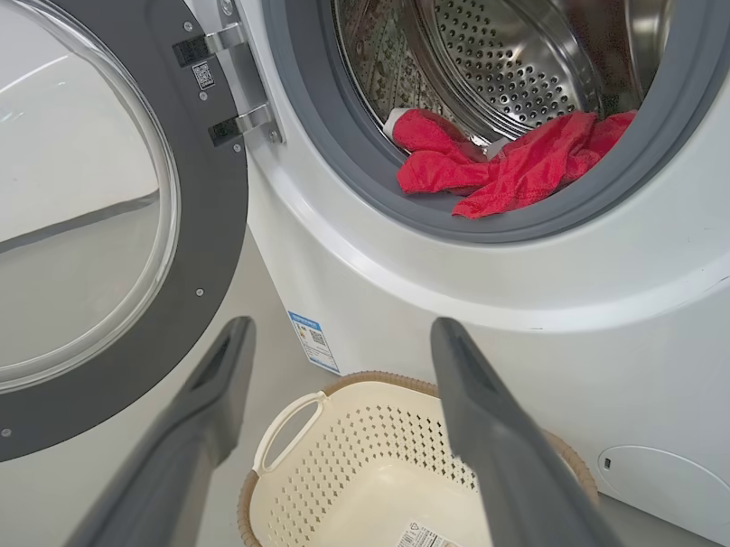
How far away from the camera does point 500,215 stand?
0.34 m

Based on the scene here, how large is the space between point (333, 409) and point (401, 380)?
8.1 centimetres

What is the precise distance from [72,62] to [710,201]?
1.404 ft

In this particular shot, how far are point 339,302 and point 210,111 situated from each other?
24.9cm

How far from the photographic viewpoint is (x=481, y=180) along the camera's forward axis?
0.38 meters

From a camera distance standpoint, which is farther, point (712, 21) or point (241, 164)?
point (241, 164)

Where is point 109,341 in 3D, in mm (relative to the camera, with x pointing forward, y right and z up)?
(388, -233, -64)

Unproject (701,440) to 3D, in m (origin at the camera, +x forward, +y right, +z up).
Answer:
(0.325, 0.238, -0.118)

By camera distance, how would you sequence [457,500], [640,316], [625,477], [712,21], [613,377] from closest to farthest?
[712,21], [640,316], [613,377], [625,477], [457,500]

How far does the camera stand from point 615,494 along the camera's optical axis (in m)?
0.42

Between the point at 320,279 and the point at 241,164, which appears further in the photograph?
the point at 320,279

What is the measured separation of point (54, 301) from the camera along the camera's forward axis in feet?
1.17

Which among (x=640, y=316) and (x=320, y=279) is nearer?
(x=640, y=316)

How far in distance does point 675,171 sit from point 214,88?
0.34 meters

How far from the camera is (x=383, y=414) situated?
0.49 meters

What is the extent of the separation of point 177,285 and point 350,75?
0.26 meters

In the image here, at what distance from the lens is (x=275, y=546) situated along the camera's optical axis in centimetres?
39.7

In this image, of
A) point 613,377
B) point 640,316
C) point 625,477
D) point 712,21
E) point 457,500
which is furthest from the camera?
point 457,500

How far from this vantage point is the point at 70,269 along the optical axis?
35.8 centimetres

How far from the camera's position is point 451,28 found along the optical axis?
55.4 cm

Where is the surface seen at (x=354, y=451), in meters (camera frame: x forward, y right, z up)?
(0.498, -0.011, -0.200)

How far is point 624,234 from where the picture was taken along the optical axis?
290mm

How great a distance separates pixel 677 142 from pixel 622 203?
4.8cm
